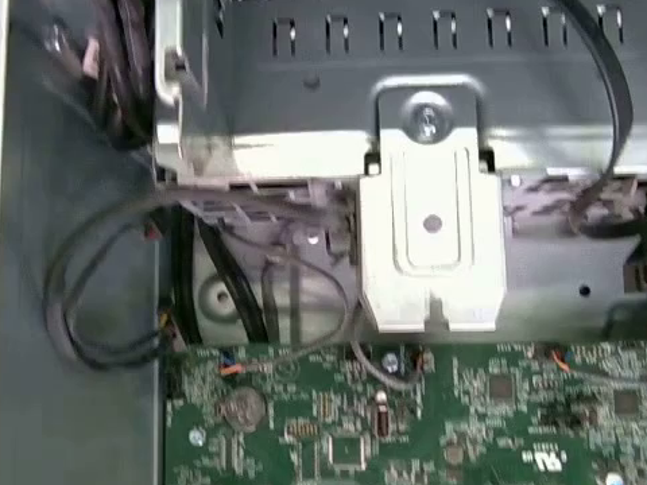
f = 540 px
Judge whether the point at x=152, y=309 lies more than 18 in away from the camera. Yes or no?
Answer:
no
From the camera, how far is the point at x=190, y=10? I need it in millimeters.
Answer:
approximately 143 mm
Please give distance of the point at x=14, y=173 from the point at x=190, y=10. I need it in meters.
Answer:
approximately 0.064 m
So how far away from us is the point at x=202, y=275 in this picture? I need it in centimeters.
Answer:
approximately 27.7 cm
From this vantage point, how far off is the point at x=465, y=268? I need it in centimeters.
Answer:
approximately 18.1 cm
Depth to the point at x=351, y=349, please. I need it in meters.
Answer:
approximately 0.258 m
